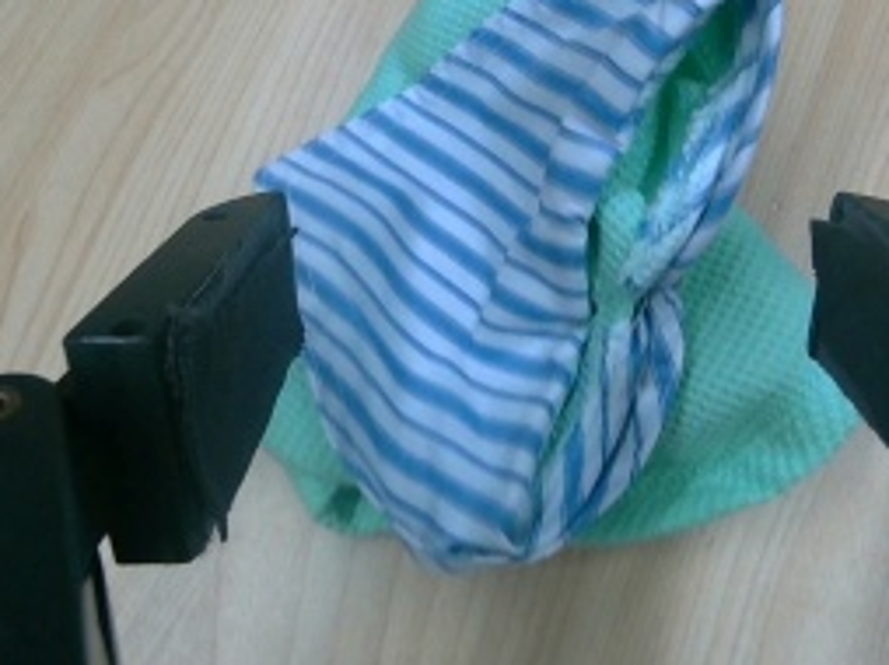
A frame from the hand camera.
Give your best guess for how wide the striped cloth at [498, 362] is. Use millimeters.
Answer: 103 mm
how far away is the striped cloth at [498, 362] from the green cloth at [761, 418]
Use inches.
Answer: 2.2 in
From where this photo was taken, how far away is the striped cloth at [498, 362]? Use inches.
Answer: 6.4 in
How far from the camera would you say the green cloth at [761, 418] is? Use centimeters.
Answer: 15.4 cm
